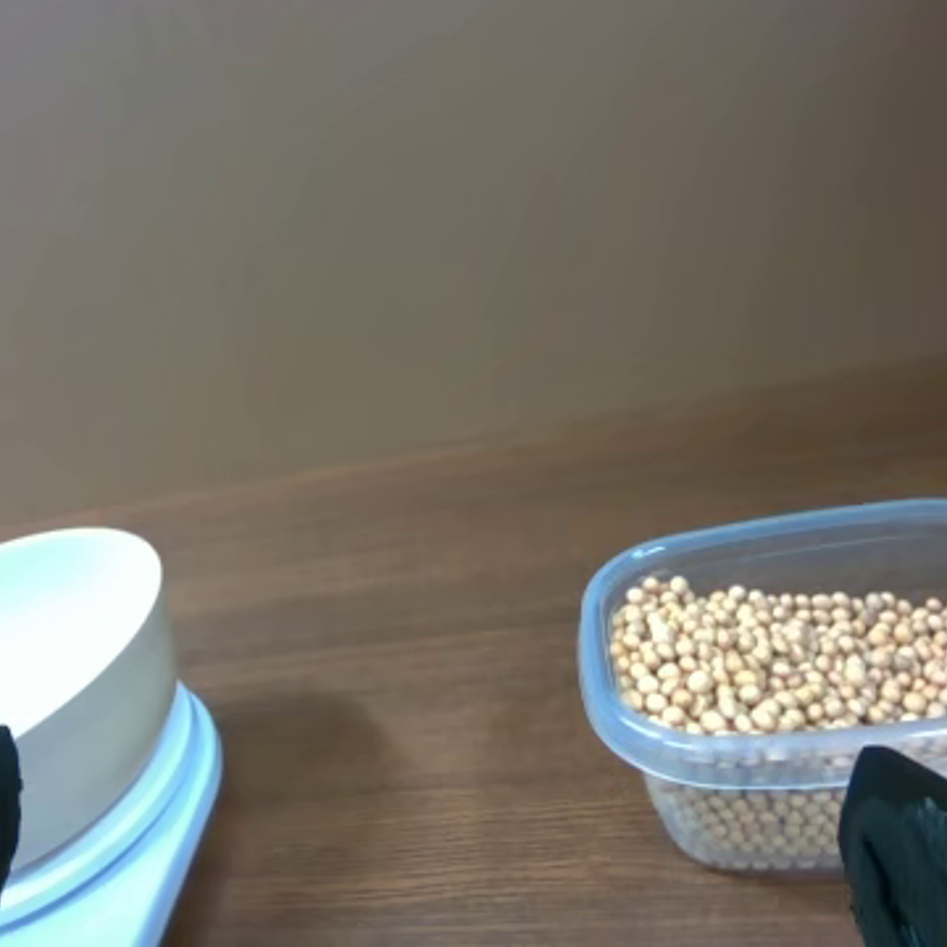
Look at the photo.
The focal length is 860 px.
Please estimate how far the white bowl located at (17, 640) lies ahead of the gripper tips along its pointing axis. 25.5 centimeters
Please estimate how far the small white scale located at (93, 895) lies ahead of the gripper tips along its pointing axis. 14.0 centimeters
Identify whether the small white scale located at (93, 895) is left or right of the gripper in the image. left
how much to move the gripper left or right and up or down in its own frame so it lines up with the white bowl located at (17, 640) left: 19.6 centimeters, down: 16.5 centimeters
